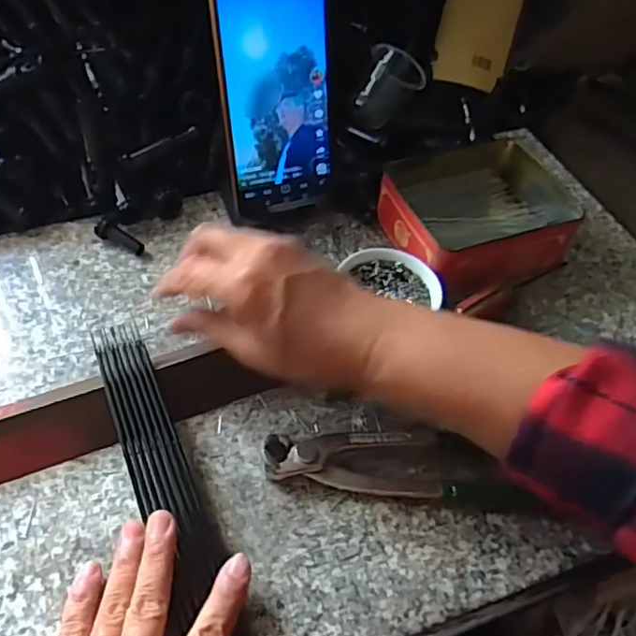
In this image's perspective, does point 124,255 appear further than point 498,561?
Yes

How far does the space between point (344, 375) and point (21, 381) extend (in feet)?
0.694

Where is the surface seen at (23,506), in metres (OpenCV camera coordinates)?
(-0.165, 0.106, 0.330)

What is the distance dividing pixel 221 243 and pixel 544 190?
11.06 inches

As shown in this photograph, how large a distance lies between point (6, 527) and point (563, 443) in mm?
287

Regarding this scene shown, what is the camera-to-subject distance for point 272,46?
414mm

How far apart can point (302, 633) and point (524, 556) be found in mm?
130

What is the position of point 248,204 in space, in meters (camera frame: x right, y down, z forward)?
(-0.053, -0.085, 0.463)

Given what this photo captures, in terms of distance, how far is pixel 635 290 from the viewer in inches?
19.14

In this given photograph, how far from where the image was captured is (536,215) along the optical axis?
507 millimetres

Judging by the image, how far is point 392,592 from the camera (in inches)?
12.92

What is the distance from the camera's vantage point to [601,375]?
0.282 metres

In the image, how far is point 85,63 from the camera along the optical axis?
47.9 centimetres

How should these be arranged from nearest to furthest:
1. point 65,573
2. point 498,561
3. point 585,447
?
point 585,447 < point 65,573 < point 498,561

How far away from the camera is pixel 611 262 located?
500mm

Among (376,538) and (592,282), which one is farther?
(592,282)

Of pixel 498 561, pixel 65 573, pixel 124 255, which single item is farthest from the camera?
pixel 124 255

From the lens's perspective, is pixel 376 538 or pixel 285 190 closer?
pixel 376 538

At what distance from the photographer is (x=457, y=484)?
37.1 centimetres

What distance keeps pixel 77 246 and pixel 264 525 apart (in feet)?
0.839

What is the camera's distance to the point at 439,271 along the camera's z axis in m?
0.433

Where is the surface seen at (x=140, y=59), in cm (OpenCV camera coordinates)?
(-13.9, -20.1, 47.4)

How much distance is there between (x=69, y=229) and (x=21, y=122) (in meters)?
0.088
